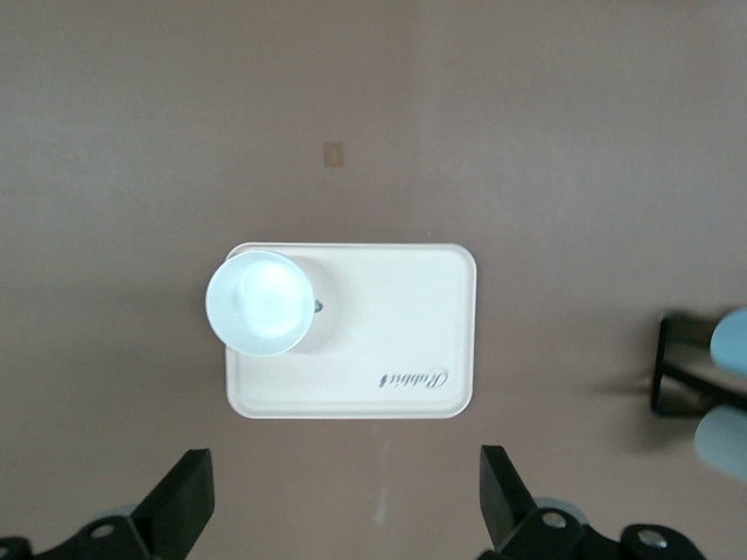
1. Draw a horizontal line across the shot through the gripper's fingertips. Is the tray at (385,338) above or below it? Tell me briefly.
In the shot, the tray at (385,338) is above the gripper's fingertips.
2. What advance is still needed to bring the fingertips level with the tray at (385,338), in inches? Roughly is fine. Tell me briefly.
Looks like 16 inches.
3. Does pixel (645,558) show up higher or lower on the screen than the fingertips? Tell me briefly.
In the image, pixel (645,558) appears lower than the fingertips.
